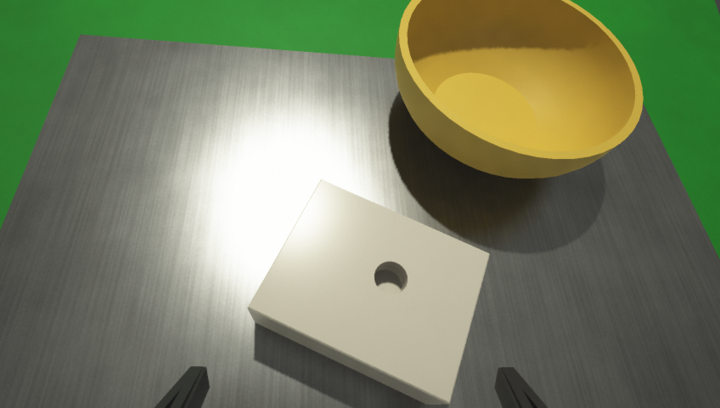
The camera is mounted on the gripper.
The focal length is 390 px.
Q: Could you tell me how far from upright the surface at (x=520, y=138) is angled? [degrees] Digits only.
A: 90
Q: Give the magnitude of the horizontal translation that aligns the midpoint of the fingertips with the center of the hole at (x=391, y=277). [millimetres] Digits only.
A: 41
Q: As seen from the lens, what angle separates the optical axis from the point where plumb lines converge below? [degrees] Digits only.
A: 29
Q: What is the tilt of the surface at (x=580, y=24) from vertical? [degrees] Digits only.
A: 2
